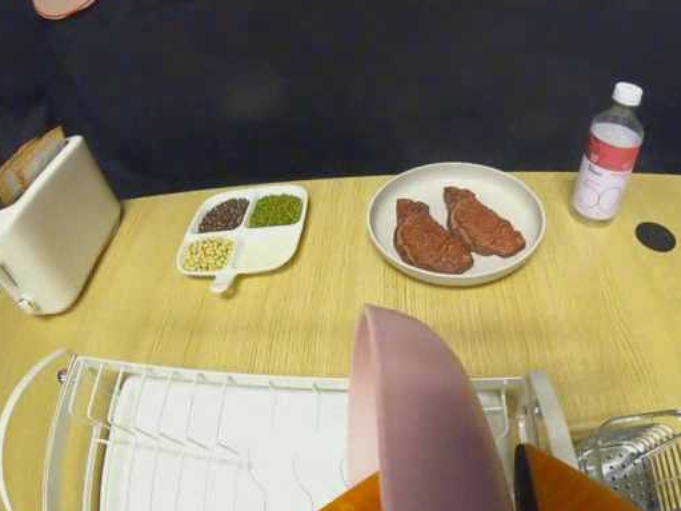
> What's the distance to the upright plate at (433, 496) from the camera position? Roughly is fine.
8 centimetres
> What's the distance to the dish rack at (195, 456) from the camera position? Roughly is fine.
31 centimetres
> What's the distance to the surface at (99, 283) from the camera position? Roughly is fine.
49 centimetres
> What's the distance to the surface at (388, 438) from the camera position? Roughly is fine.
9 centimetres
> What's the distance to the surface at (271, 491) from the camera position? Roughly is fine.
28 centimetres
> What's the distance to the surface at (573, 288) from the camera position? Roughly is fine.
37 centimetres
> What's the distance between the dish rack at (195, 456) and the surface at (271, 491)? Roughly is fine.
7 centimetres
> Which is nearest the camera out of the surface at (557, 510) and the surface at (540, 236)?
the surface at (557, 510)
